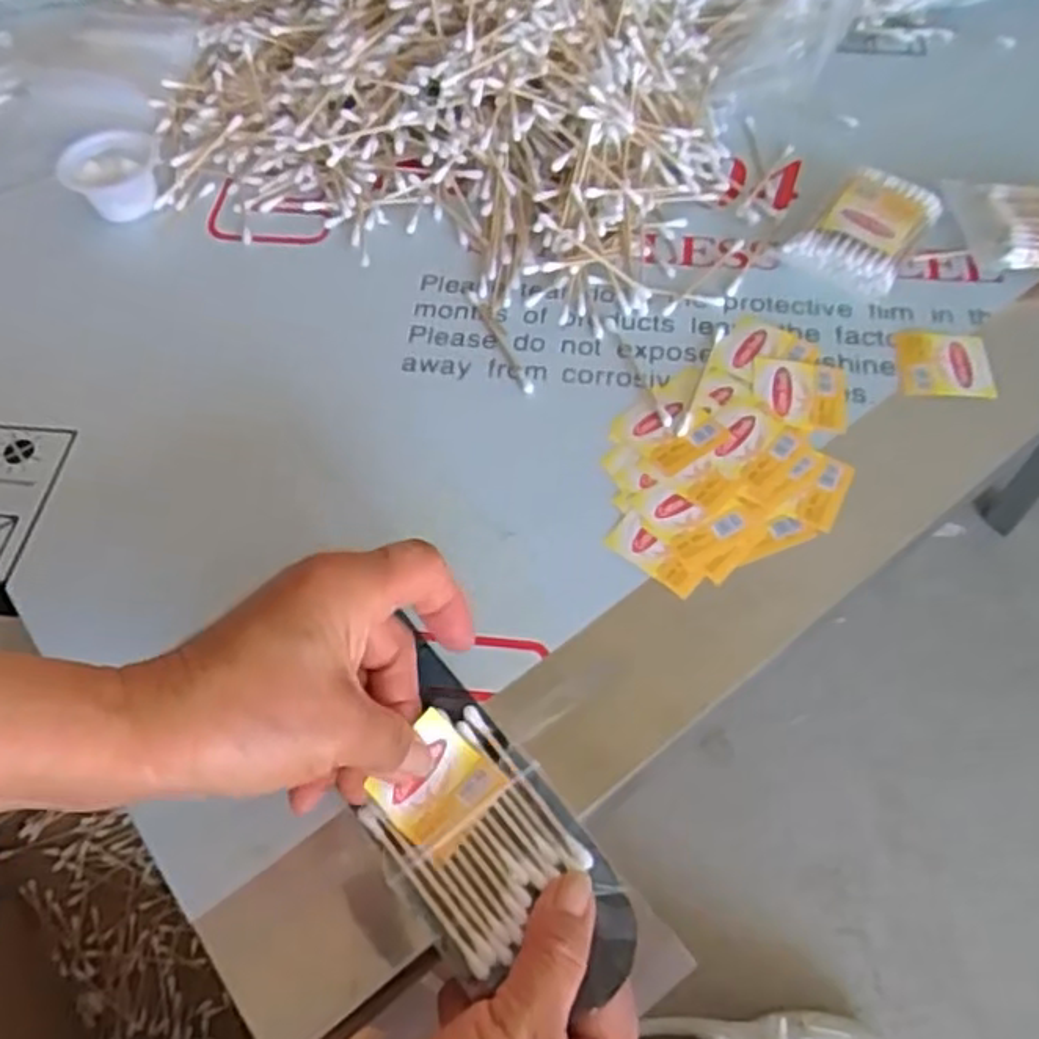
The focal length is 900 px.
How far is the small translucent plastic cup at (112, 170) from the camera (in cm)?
50.6
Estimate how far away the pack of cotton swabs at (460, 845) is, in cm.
31.9
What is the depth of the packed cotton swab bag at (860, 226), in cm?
46.8
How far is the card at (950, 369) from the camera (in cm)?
43.6
